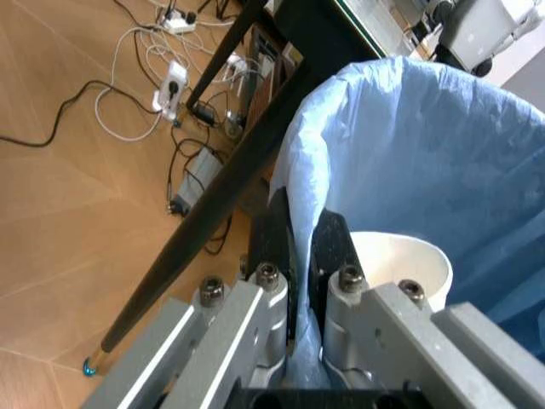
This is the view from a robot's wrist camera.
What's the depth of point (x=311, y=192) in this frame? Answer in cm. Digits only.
11.7

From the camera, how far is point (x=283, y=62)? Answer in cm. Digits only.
130.0

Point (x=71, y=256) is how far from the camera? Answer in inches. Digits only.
29.1

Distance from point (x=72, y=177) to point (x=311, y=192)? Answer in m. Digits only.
0.952

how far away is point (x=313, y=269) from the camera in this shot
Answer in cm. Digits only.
10.2

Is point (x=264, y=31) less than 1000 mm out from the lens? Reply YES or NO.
NO.

